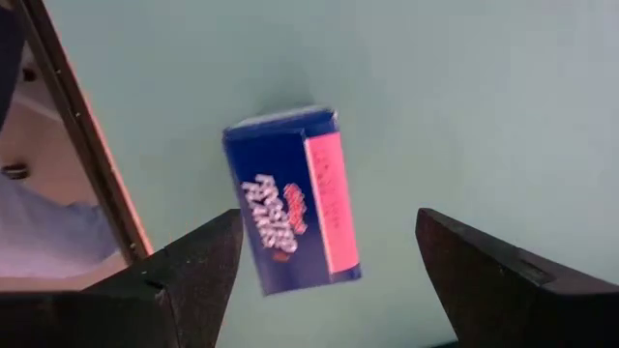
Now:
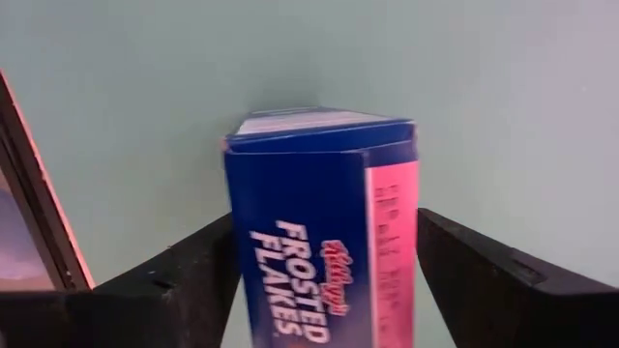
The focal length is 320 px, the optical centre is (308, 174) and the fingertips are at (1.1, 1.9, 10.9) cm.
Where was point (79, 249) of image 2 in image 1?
[140, 225]
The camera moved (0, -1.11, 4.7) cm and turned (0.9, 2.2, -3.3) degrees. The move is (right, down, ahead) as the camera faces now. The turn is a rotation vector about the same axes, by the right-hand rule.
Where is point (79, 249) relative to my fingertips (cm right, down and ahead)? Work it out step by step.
In image 1: (140, 225)
Lens distortion: small
With the camera's turn undone = (140, 225) rotated by (-0.9, -2.2, 3.3) degrees = (121, 221)
Parallax in x = 121 − 79 = 42 px
Pixels from centre = 121 − 308 = -187 px
Depth = (focal length × move right − pixels from centre × move ahead) / parallax = (320 × 0 − (-187) × 4.7) / 42 = (0 − (-878.9)) / 42 = 878.9 / 42 = 20.9 cm
Right of the camera ≈ -15.2 cm
Down from the camera ≈ 5.0 cm
From the fingertips = (right, down, depth) − fingertips = (-15.2, 5.0, 20.9) − (1.1, 1.9, 10.9) = (-16.3, 3.1, 10.0) cm
Between the fingers? no
